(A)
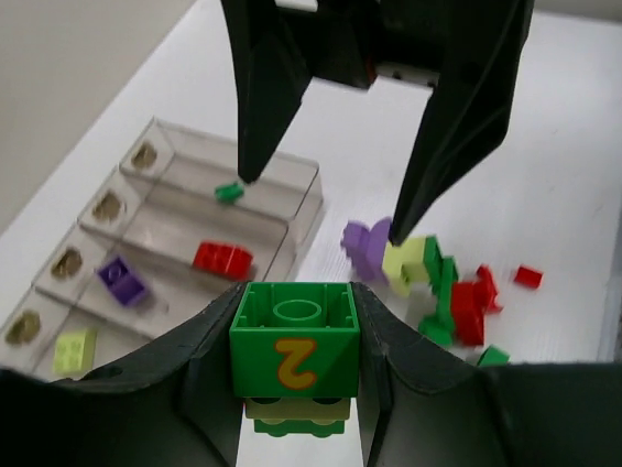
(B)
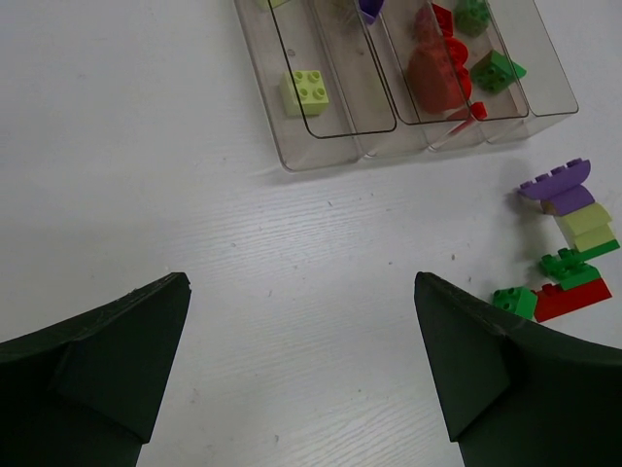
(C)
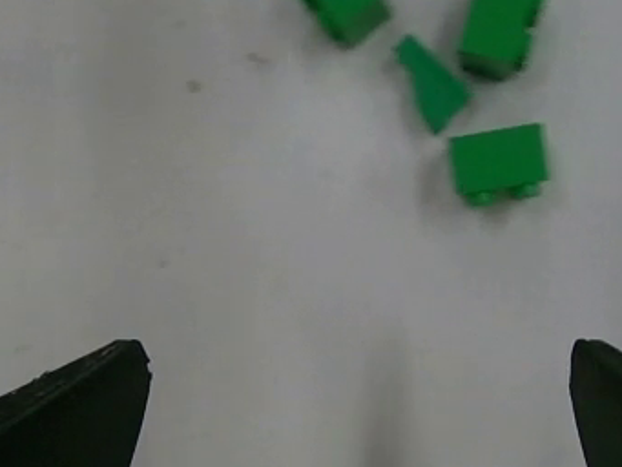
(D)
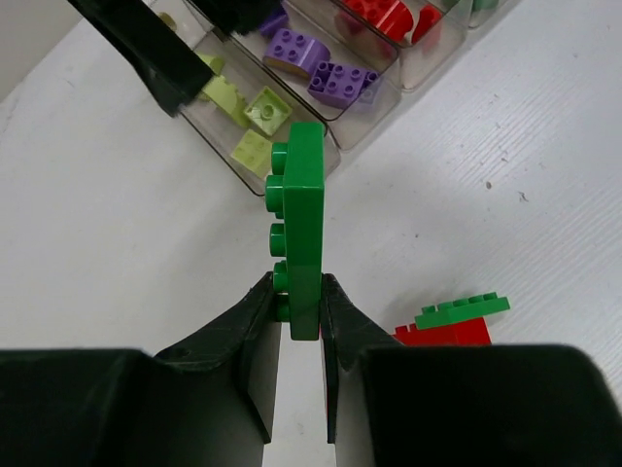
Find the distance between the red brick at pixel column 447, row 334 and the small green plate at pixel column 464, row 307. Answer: 21 millimeters
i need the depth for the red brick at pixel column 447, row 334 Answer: 246 millimeters
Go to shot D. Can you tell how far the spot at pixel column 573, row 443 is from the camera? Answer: 29 millimeters
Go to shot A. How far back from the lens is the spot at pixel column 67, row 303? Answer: 478 millimeters
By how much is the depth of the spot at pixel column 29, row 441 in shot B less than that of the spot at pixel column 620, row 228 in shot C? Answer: 181 millimeters
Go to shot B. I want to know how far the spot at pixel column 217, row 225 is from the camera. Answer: 283 millimeters
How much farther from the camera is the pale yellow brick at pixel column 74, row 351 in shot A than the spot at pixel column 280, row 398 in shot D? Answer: 353 millimeters
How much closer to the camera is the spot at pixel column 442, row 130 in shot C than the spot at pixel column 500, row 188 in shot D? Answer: 48 millimeters
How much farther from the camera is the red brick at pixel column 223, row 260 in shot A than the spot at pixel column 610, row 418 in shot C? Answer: 333 millimeters
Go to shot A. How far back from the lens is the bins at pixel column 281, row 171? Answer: 524 millimeters
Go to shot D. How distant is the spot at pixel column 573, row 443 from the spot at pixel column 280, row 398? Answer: 72 millimeters
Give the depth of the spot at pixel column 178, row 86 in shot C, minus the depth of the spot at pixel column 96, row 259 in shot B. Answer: 41 millimeters
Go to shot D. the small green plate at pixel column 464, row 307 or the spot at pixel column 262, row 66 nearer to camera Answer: the small green plate at pixel column 464, row 307
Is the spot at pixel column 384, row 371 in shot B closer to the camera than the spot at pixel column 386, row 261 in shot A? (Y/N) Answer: Y
